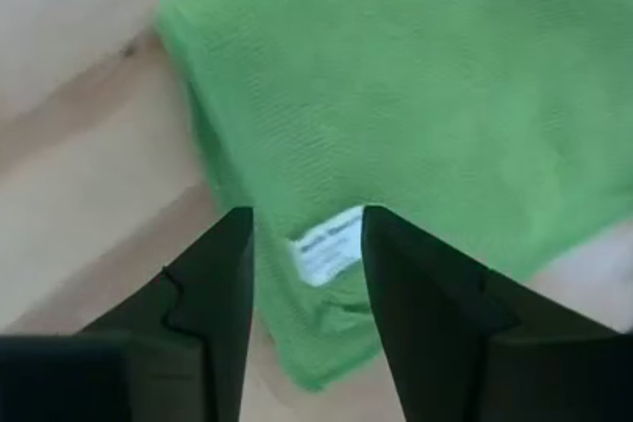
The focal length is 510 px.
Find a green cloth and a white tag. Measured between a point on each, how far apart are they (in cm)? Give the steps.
Green cloth: at (454, 66), depth: about 17.0 cm
White tag: at (328, 248), depth: about 16.3 cm
Difference in the image plane: about 7.3 cm
Depth difference = 17.0 - 16.3 = 0.7 cm
Total distance = sqrt(difference in the image plane^2 + depth difference^2) = sqrt(7.3^2 + 0.7^2) = 7.3 cm
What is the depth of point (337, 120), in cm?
16.0
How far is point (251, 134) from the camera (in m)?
0.15
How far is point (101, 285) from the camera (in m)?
0.15
